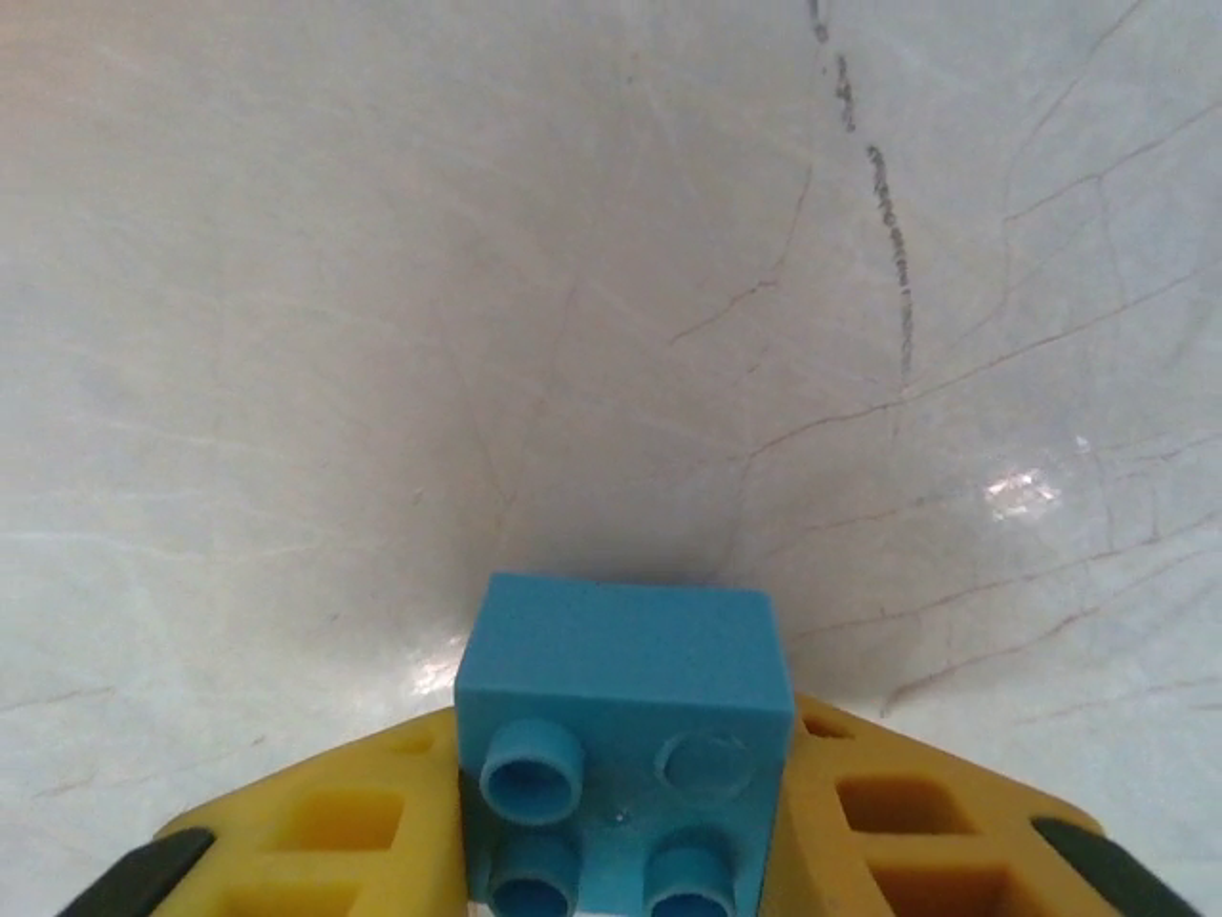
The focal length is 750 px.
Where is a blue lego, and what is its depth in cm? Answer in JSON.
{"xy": [625, 711], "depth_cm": 7.0}
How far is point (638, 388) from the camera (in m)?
0.08
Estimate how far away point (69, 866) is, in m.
0.13
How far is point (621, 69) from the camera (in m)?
0.07
